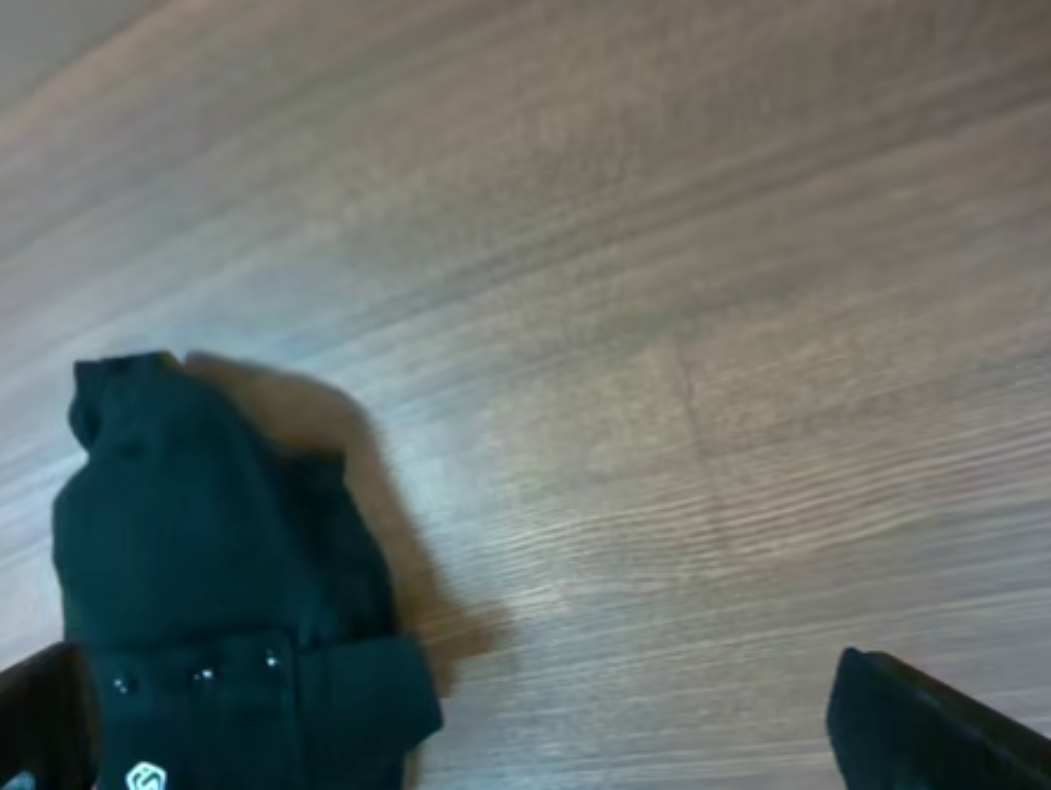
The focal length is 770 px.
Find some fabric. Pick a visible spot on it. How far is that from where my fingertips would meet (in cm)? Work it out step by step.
Where the fingertips would meet: pixel (478, 684), depth: about 9.5 cm
Fabric: pixel (260, 675), depth: about 32.4 cm
Ahead = object depth - fingertip depth = 32.4 - 9.5 = 22.9 cm
Right of the fingertips: about -9.3 cm
Down from the fingertips: about 8.1 cm
Straight-line distance = sqrt(ahead^2 + right^2 + down^2) = sqrt(22.9^2 + (-9.3)^2 + 8.1^2) = 26.0 cm
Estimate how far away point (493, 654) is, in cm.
34.8
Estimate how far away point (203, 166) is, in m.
0.421
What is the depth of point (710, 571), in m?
0.315
